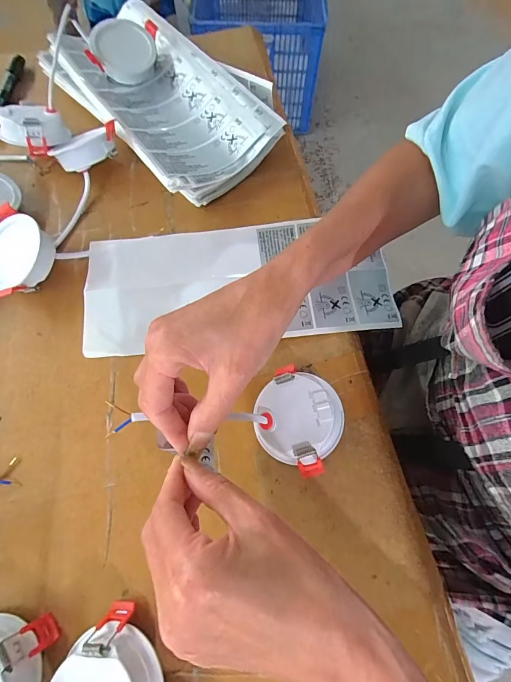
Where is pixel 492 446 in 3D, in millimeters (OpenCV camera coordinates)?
(148, 66, 222)

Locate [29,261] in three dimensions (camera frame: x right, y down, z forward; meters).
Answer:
(-0.208, -0.074, 0.325)

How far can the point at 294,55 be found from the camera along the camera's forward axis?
134.4 centimetres

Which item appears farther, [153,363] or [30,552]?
[30,552]

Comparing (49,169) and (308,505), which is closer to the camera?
(308,505)

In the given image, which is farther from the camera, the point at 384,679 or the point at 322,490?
the point at 322,490

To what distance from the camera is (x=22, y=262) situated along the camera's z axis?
326mm

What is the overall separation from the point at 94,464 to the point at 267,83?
417 millimetres

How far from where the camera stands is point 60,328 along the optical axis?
0.331 meters

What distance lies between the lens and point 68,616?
248 mm

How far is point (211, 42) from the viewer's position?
20.27 inches

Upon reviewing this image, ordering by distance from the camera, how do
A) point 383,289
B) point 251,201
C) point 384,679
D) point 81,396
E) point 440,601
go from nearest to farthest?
point 384,679 < point 440,601 < point 81,396 < point 383,289 < point 251,201

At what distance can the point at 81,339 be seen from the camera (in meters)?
0.327

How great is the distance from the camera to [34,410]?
0.302m

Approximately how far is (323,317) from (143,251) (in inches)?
7.45

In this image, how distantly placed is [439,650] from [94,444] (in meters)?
0.288

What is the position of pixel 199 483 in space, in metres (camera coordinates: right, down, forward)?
(-0.031, 0.079, 0.198)

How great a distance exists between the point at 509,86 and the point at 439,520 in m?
0.349

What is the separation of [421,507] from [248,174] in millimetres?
385

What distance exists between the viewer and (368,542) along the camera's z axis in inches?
10.43

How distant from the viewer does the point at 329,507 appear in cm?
27.4

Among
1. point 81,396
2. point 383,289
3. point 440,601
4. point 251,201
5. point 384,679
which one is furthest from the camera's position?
point 251,201

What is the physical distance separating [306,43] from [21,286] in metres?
1.510
